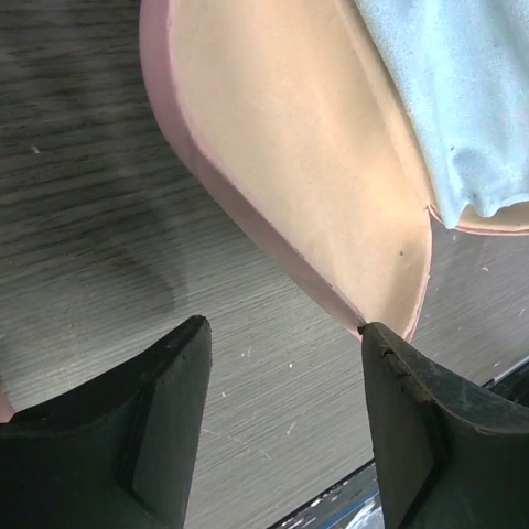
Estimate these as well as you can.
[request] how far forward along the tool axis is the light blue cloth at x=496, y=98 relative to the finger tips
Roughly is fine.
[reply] 5 cm.
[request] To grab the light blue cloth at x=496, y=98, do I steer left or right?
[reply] Right.
